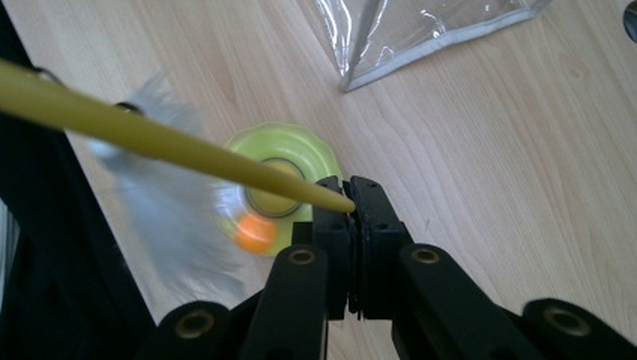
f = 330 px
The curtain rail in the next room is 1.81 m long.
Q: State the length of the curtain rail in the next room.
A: The curtain rail in the next room is 1.81 m long.
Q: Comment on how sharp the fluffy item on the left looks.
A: Soft and blurry
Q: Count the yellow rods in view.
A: One
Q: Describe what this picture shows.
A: A black gripper is at the tip of a yellow rod above a light wood-grain surface, with a green round object, something orange, a fluffy grey-white item and a clear plastic item with a pale edge nearby.
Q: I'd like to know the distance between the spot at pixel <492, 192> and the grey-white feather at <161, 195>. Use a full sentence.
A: The real-world distance between the spot at pixel <492, 192> and the grey-white feather at <161, 195> is approximately 27.3 cm.
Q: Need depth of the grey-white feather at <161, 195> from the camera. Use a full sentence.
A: Judging by eye, the grey-white feather at <161, 195> is 25.1 cm from the camera.
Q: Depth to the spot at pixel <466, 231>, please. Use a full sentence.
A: The spot at pixel <466, 231> lies at roughly 27.6 cm from the camera.
